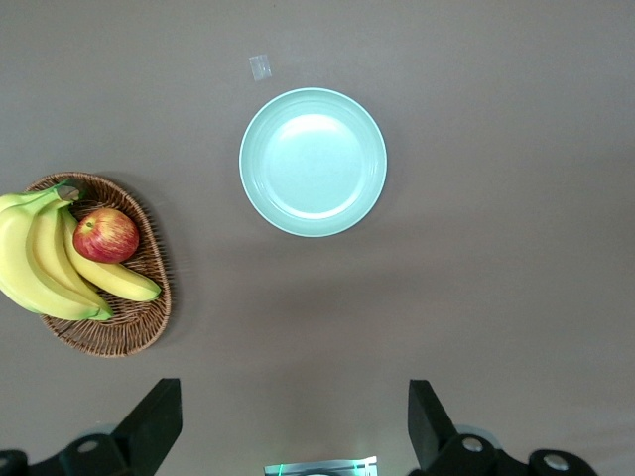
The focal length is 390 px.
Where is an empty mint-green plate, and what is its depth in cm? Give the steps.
Pixel: (313, 163)
Opposite edges: (303, 236), (322, 89)
Span in pixels = √((322 − 303)² + (236 − 89)²) = 148 px
Actual span ≈ 19.7 cm
Depth = focal length × actual span / span in pixels = 390 × 19.7 / 148 = 51.9 cm
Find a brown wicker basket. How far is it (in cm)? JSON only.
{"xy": [119, 338], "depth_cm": 58.6}
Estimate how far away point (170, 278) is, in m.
0.58
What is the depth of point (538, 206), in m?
0.55
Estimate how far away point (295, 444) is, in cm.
65.4
